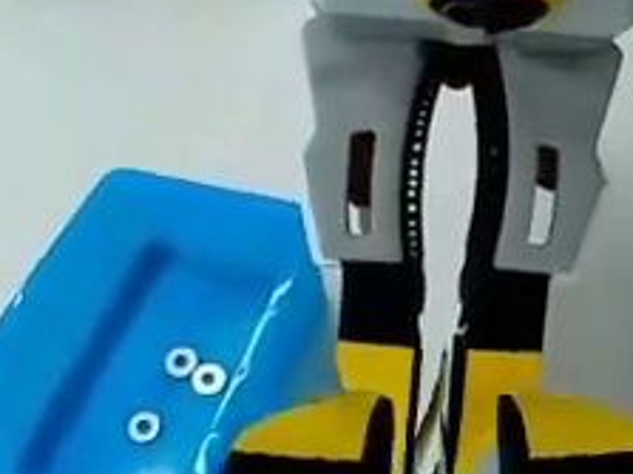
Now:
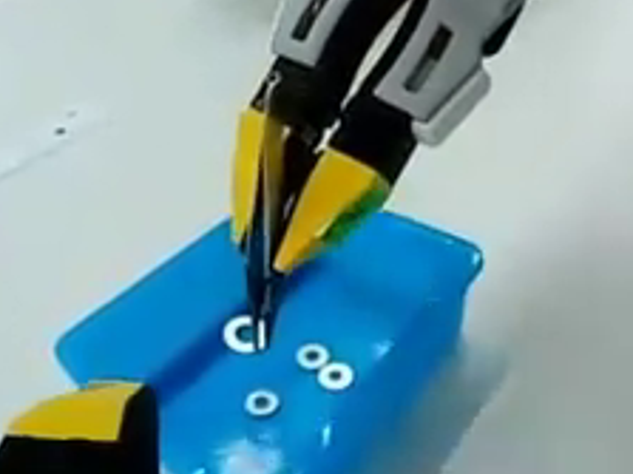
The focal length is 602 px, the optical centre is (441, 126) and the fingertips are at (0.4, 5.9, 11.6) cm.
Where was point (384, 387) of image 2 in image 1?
[260, 380]
